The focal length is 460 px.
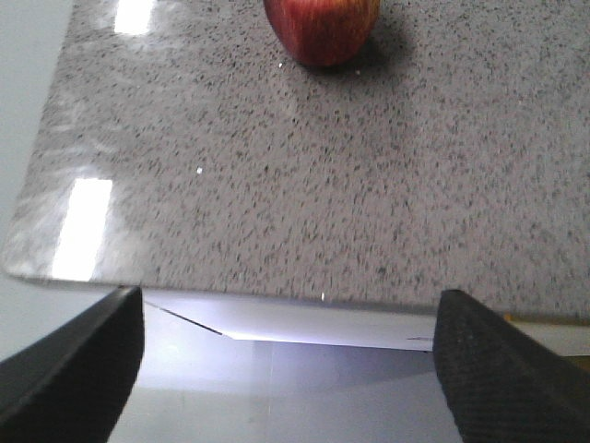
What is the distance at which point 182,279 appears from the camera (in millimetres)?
255

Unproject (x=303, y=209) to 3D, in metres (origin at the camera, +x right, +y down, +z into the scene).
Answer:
(0.006, 0.001, 0.267)

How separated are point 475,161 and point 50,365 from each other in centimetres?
26.1

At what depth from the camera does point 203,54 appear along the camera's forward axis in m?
0.309

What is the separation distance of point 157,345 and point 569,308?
960 millimetres

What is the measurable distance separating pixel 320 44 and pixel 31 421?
0.249m

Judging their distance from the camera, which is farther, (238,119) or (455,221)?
(238,119)

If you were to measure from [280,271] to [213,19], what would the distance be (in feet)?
0.608

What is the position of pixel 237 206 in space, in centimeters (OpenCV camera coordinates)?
(-3.3, 0.0, 26.9)

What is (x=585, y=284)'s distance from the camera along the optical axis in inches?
10.08

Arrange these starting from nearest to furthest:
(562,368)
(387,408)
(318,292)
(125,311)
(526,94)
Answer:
(562,368)
(125,311)
(318,292)
(526,94)
(387,408)

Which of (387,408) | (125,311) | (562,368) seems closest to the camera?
(562,368)

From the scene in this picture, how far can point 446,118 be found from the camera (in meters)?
0.293

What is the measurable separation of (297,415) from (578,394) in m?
0.932

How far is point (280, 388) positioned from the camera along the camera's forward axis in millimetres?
940

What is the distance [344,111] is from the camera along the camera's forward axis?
0.291m

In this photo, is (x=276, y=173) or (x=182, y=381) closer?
(x=276, y=173)

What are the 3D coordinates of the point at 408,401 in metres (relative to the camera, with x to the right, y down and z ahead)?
(0.230, 0.390, 0.918)

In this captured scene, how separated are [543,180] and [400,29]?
0.450ft

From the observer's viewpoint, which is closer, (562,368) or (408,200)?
(562,368)

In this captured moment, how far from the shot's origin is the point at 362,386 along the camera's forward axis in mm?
927

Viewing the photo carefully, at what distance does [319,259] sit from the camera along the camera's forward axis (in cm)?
25.6

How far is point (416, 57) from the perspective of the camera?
309 mm
